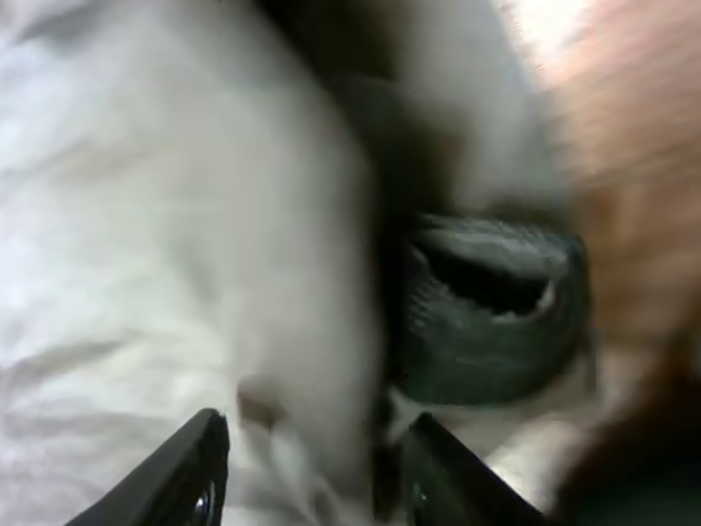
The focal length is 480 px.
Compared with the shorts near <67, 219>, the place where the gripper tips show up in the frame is lower.
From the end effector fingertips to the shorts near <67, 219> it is 11 centimetres.
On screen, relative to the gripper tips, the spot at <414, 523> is lower.
